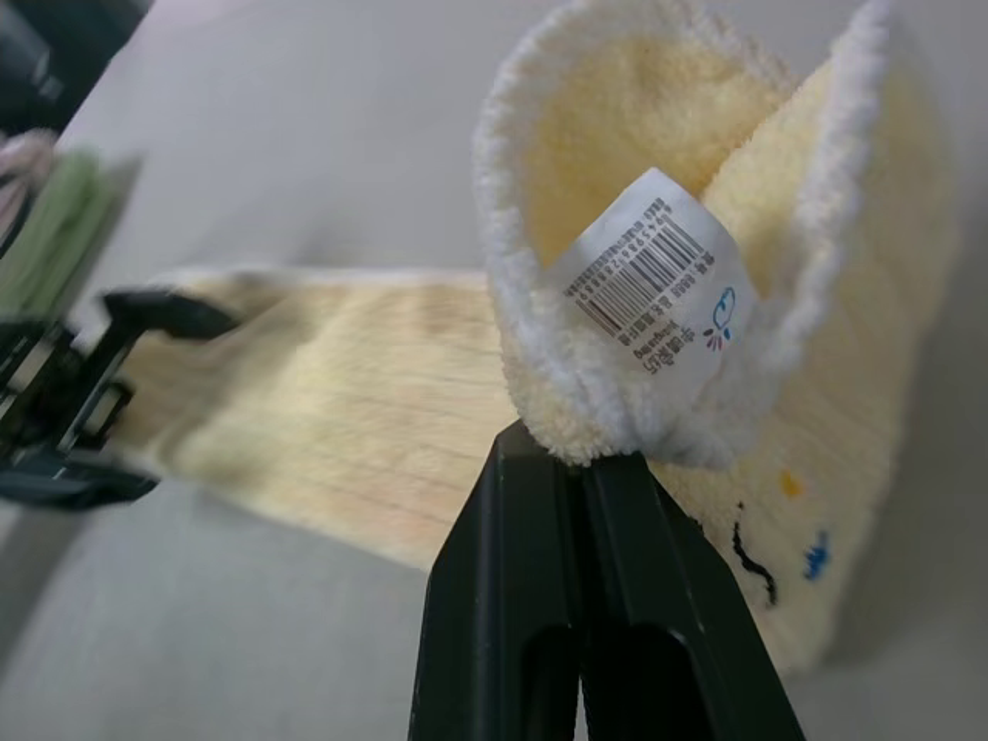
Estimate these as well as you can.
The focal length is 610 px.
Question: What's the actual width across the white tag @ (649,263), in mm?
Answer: That'd be about 27 mm.

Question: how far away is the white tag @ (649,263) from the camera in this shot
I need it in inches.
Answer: 3.5 in from the camera.

